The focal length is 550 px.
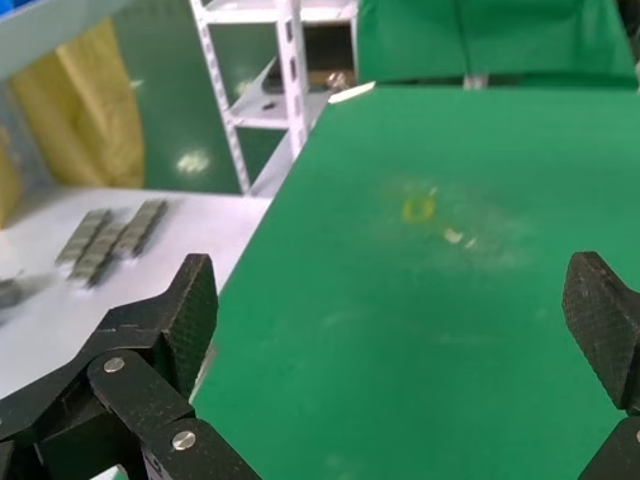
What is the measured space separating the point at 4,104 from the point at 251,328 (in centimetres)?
60.3

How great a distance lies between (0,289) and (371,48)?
0.97m

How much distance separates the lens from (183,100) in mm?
2640

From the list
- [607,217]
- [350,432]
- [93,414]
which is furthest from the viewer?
[607,217]

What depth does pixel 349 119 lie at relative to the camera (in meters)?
0.73

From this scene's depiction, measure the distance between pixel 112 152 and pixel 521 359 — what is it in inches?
27.99

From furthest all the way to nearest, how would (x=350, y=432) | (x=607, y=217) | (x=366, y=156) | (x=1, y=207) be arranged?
(x=1, y=207) > (x=366, y=156) > (x=607, y=217) > (x=350, y=432)

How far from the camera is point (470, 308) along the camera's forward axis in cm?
46.2

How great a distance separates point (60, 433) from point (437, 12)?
1313 millimetres

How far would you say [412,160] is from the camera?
2.092ft

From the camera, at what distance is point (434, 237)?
0.53 metres

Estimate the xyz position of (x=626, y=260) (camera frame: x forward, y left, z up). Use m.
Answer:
(0.484, -0.279, -0.018)

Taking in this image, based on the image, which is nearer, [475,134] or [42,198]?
[475,134]

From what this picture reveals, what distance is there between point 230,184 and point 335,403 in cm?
173.9

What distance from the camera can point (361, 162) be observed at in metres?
0.65

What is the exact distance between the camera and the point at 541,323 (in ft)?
1.45

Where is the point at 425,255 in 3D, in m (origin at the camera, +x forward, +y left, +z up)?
(0.516, -0.100, -0.014)

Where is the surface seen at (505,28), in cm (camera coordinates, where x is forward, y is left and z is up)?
(123.6, -42.6, 48.7)

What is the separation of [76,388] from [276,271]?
0.41 m

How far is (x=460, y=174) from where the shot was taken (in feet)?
2.00

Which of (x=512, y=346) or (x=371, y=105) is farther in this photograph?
(x=371, y=105)

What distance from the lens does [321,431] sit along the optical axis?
391 mm

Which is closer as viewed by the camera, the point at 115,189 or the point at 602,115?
the point at 602,115
